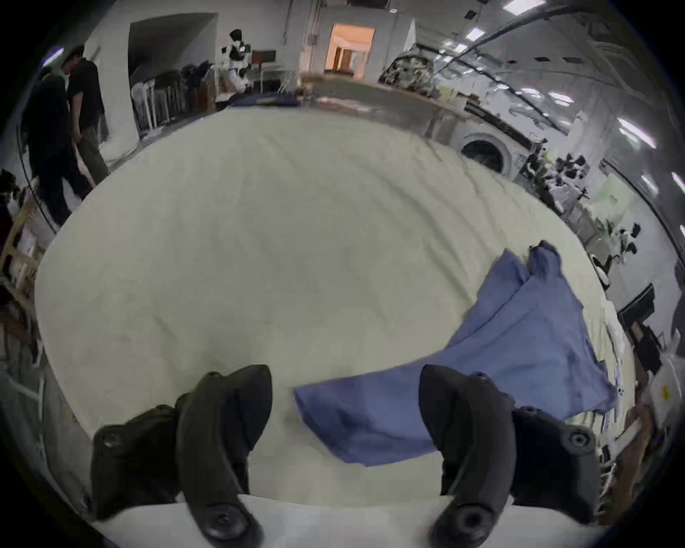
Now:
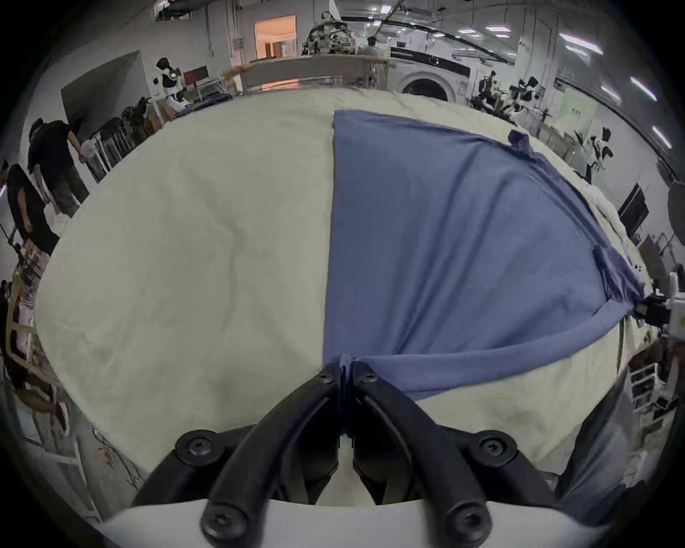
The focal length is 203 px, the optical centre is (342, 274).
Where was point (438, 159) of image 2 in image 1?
[501, 298]
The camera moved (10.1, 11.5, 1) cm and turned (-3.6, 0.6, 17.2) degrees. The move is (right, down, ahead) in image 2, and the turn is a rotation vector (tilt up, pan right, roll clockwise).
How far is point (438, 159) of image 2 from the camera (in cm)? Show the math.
Same point in image 1: (501, 298)
Lens distortion: too large to triangulate
Depth ≈ 24.6 cm
